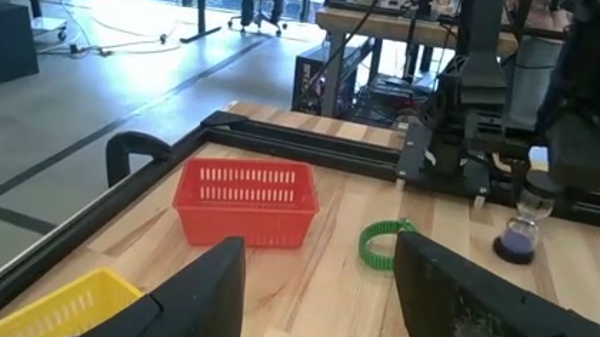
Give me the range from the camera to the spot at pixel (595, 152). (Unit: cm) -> ~39.2 cm
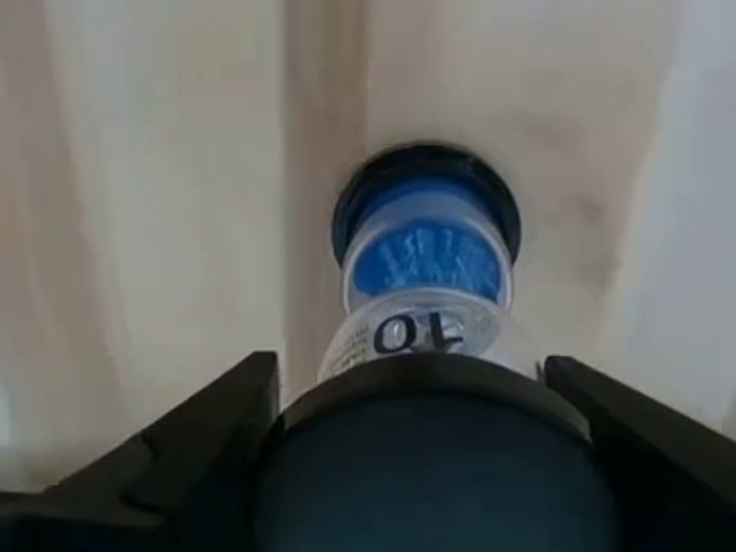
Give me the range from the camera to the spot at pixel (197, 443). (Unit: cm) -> ~7.2 cm
